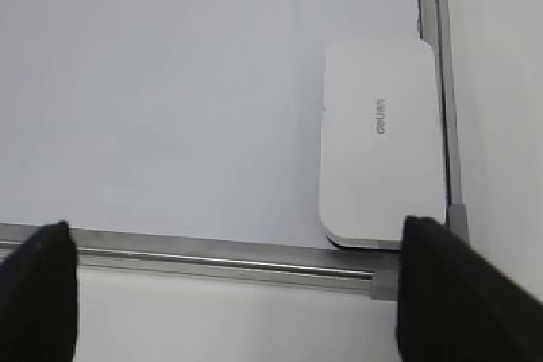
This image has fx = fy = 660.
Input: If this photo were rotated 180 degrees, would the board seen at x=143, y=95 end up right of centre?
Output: yes
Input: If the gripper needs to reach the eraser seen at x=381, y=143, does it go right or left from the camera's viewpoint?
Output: right
